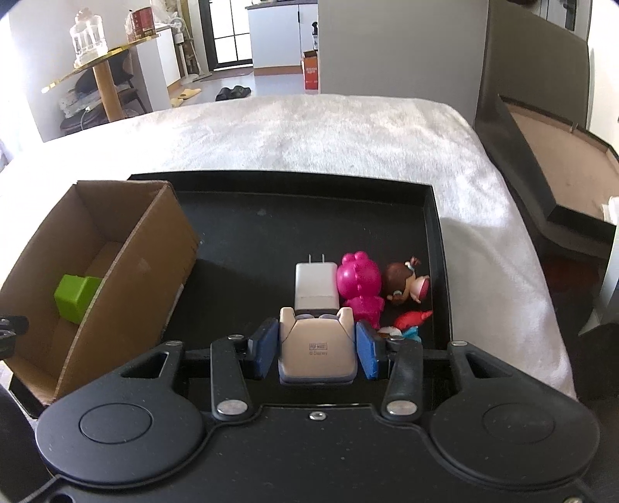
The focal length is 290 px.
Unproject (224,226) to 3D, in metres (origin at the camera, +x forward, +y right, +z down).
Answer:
(0.297, -0.099, -0.031)

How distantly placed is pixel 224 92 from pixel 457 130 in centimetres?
185.8

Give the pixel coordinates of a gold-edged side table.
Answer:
(97, 66)

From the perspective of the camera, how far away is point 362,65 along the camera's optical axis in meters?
1.208

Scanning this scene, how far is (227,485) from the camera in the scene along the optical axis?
1.37 inches

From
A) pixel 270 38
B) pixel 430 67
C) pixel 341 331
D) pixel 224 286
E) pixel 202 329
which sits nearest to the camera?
pixel 341 331

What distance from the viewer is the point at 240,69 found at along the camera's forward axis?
96.82 inches

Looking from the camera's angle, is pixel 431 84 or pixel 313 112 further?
pixel 431 84

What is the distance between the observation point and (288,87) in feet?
6.325

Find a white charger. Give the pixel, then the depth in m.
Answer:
[315, 284], 0.226 m

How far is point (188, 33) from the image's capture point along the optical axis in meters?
2.107

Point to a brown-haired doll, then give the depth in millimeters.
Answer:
(406, 286), 217 millimeters

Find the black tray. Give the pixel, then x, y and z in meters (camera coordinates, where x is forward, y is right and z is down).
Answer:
(310, 217), at (0.299, -0.007, -0.039)

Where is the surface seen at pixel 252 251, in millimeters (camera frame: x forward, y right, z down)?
(274, -63, -4)

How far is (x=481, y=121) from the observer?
0.533 metres

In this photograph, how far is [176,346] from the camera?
8.2 cm

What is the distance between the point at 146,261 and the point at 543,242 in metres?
0.459

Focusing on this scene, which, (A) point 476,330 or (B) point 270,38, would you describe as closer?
(A) point 476,330

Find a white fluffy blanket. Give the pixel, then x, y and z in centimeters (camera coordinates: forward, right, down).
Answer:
(310,136), at (44.9, -1.1, -19.7)

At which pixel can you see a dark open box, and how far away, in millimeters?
(542, 155), 362 millimeters

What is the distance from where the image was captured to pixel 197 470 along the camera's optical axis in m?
0.037

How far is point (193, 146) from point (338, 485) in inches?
21.03

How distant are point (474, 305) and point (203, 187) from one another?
32.5 cm
